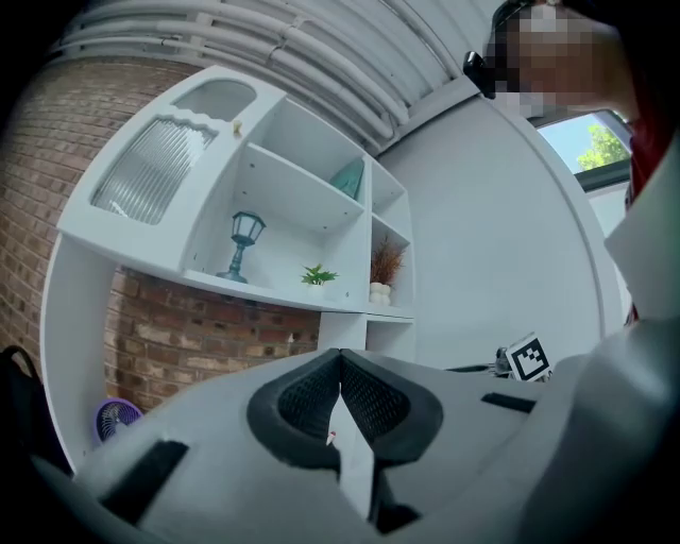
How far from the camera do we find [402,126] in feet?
3.412

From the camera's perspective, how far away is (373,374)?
0.241 ft

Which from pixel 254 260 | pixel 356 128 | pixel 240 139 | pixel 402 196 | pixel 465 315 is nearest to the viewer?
pixel 240 139

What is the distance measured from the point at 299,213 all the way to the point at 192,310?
1.613ft

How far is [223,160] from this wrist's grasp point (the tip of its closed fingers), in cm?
38.2

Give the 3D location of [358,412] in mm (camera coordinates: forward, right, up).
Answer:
(81, 12, -90)

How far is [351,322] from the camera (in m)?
0.449

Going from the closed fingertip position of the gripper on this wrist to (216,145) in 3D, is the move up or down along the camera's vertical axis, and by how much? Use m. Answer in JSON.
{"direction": "up", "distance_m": 0.312}

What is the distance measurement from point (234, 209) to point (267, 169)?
0.206 m

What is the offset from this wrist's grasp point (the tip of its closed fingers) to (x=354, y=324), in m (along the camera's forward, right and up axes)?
(0.326, 0.033, -0.099)

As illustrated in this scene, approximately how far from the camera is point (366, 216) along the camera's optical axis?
0.504m

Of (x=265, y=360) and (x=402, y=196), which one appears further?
(x=402, y=196)

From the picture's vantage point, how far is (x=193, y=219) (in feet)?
0.664

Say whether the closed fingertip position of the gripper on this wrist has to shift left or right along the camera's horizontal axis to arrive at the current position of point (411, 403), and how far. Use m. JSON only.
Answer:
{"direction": "right", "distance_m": 0.020}

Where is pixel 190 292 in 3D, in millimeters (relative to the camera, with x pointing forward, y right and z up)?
(407, -482, -72)

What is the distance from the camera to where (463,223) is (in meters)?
0.681

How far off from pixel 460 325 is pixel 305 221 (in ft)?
2.605

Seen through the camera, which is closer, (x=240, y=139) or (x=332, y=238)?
(x=240, y=139)

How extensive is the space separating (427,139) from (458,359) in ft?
4.893

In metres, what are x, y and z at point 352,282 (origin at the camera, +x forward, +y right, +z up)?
(0.473, 0.037, -0.034)

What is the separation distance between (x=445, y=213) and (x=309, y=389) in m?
1.001

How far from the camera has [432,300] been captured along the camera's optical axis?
72.7cm

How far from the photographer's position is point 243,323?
1.645ft

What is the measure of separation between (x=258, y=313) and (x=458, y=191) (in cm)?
115.1

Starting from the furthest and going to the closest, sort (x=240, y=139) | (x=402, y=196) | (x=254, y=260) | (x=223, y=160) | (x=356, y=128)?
(x=356, y=128) → (x=402, y=196) → (x=254, y=260) → (x=240, y=139) → (x=223, y=160)

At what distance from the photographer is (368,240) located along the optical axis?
0.488 meters

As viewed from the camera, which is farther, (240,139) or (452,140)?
(452,140)
